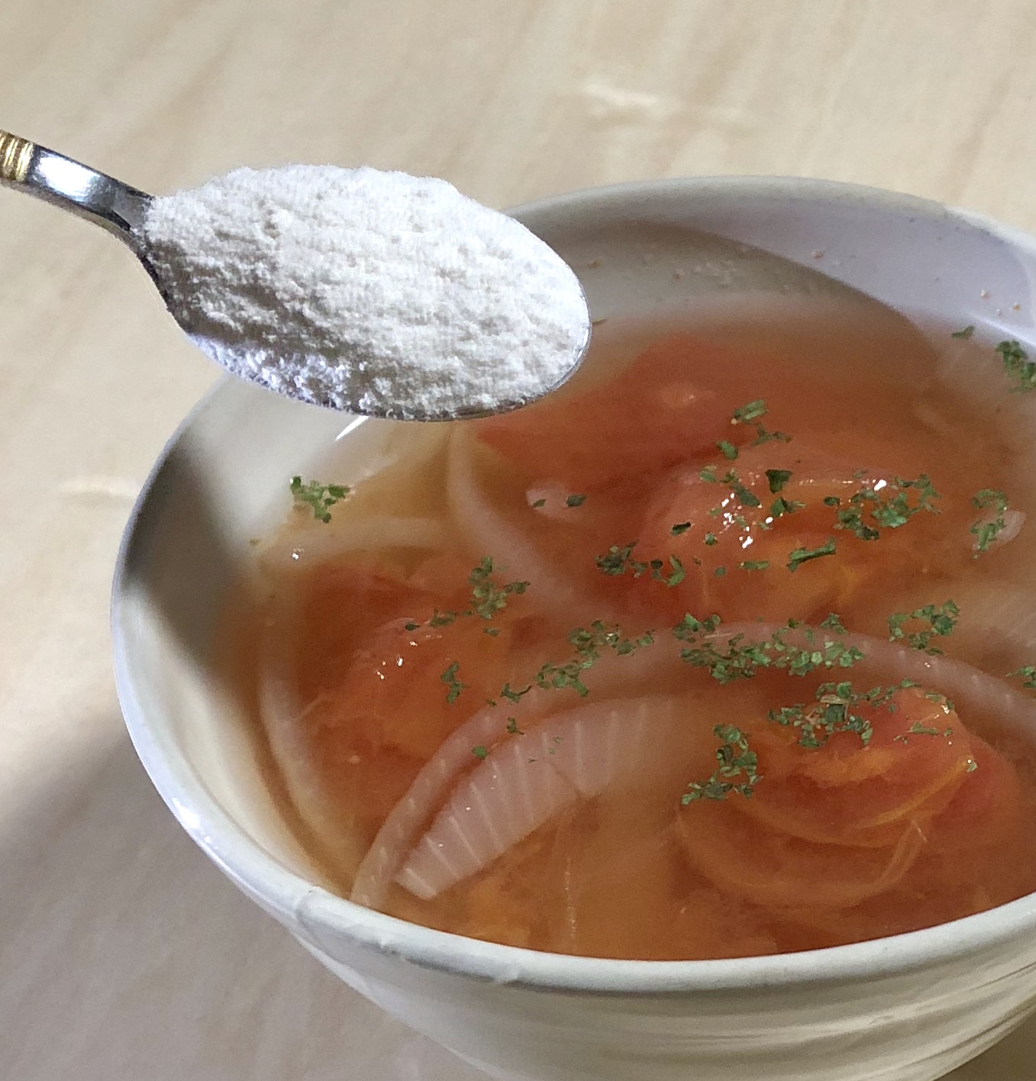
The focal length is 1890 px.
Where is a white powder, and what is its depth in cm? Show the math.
Position in the image: (368, 288)
Edges: (144, 240), (585, 337)
Apparent span = √((585 − 144)² + (337 − 240)²) = 452 px
Physical span ≈ 4.6 cm
Distance from the camera = focal length × physical span / apparent span = 1890 × 4.6 / 452 = 19.2 cm
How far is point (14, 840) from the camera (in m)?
0.221
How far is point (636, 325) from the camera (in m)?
0.235
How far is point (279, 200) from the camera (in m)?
0.192
